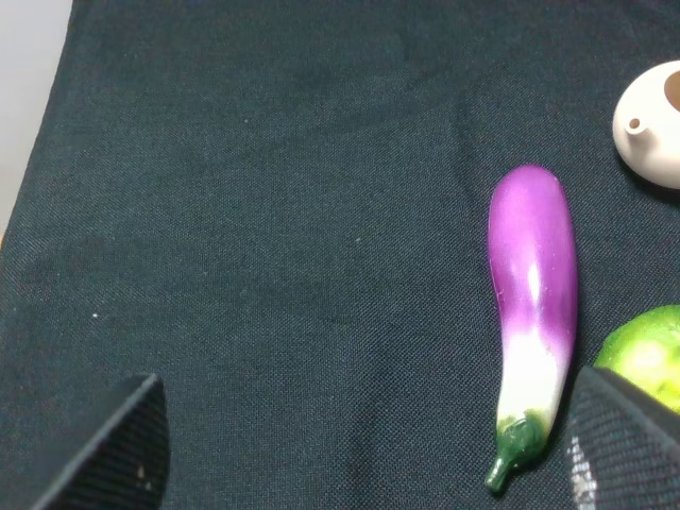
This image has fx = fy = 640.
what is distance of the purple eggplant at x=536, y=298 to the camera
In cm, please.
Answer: It's 35.6 cm away.
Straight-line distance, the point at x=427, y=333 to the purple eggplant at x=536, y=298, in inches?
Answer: It's about 2.6 in.
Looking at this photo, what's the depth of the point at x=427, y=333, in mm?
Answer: It's 385 mm away.
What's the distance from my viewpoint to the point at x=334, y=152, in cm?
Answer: About 46.1 cm.
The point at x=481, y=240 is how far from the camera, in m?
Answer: Roughly 0.419 m.
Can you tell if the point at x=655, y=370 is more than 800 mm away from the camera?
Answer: No
